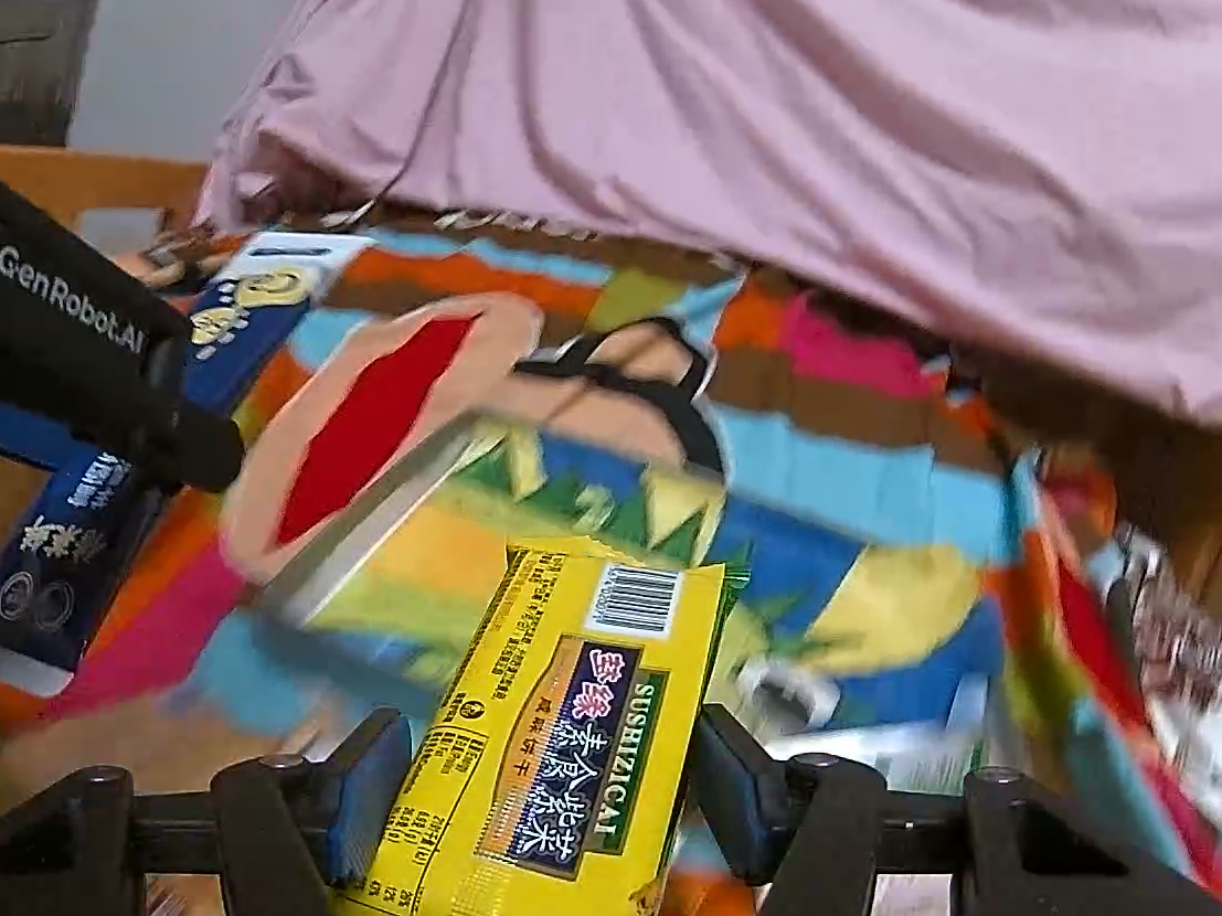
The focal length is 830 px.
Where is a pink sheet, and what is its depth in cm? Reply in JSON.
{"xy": [966, 67], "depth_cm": 60.6}
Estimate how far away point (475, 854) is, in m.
0.112
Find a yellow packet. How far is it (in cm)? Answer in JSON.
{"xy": [537, 809], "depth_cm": 11.8}
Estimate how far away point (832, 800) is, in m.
0.086
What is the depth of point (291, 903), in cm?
6.5
